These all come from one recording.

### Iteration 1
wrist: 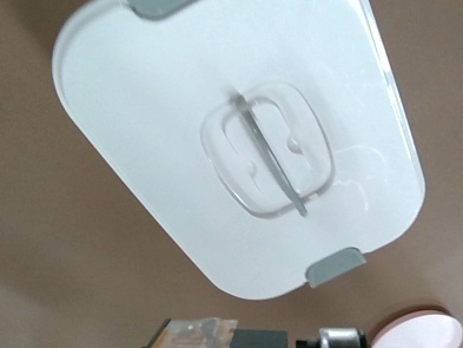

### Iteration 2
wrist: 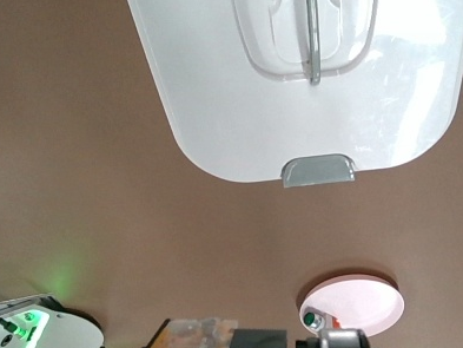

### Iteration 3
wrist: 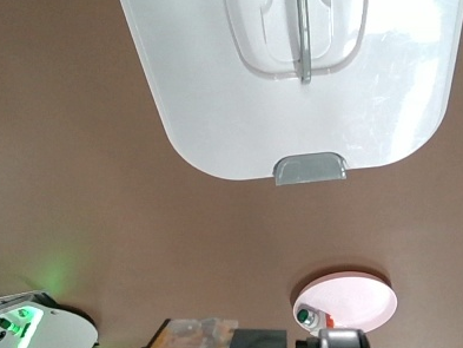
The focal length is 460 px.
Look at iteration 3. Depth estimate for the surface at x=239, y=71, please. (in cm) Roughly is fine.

36 cm

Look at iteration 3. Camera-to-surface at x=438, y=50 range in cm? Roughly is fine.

33 cm


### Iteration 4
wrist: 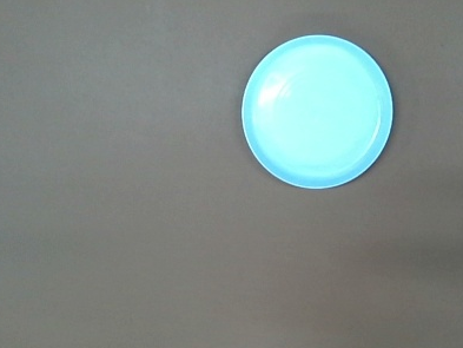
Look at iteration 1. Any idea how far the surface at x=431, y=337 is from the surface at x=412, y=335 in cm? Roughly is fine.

5 cm

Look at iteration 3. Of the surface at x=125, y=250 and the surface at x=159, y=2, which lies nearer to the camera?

the surface at x=159, y=2

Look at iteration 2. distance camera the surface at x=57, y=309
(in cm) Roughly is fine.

82 cm

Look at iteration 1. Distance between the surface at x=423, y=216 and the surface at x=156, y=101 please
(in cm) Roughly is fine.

47 cm

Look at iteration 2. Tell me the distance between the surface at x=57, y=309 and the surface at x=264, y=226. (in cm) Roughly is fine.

42 cm

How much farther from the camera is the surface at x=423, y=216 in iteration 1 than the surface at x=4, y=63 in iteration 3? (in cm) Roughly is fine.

12 cm

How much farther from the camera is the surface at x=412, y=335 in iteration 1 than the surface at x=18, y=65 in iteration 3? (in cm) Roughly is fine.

25 cm

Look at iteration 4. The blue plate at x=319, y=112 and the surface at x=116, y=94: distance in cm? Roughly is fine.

27 cm

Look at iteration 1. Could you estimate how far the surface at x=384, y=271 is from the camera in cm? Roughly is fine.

71 cm

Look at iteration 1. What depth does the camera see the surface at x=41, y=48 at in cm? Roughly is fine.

49 cm

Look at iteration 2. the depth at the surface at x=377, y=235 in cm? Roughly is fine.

68 cm

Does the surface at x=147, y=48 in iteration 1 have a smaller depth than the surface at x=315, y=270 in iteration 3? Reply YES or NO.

YES

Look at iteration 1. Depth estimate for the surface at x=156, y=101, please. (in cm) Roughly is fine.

36 cm

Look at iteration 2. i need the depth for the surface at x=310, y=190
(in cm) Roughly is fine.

62 cm

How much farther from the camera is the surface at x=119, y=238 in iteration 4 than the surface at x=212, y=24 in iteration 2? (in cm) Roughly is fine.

33 cm

